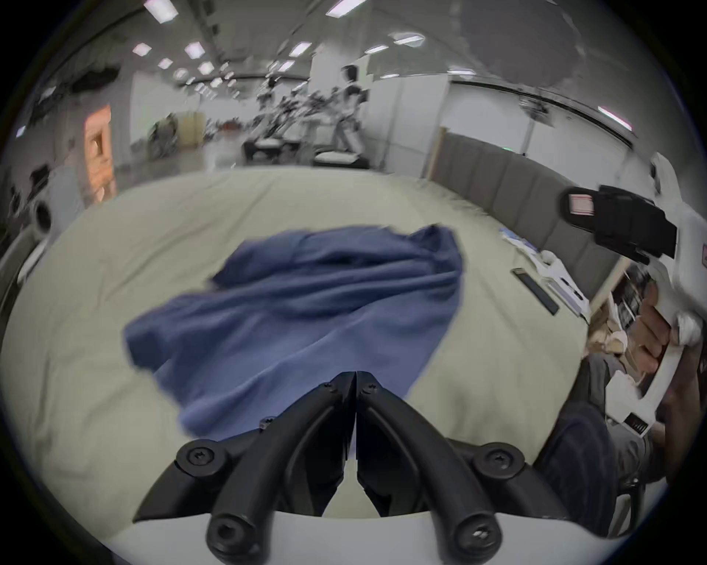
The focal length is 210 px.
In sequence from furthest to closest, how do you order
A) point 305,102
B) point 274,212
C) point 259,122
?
1. point 259,122
2. point 305,102
3. point 274,212

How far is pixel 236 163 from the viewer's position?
2.848 meters

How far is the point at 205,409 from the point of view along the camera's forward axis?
103 millimetres

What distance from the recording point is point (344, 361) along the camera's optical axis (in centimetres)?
16.3

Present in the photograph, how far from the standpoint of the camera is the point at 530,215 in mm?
679

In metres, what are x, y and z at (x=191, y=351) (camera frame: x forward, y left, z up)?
(0.147, 0.148, -0.062)

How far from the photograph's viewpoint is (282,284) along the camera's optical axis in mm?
227

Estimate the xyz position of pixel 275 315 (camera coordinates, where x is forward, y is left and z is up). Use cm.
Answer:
(20.5, 8.0, -3.3)

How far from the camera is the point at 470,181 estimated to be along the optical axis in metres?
0.926

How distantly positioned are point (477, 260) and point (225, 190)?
2.196 ft

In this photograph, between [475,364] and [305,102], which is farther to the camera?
[305,102]

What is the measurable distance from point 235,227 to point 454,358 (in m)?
0.395

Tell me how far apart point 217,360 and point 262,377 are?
0.210 feet

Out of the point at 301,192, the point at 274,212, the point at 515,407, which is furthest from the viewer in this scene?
the point at 301,192

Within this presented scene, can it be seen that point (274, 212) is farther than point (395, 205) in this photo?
No

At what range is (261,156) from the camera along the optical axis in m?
2.946

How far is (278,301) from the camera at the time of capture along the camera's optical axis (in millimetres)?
216

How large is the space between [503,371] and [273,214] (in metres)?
0.470

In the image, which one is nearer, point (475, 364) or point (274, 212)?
point (475, 364)

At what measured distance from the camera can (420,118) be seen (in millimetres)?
2254

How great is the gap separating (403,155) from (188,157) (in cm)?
493.8

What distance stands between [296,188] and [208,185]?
295 mm

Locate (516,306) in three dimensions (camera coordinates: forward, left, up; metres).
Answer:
(0.312, -0.302, -0.043)
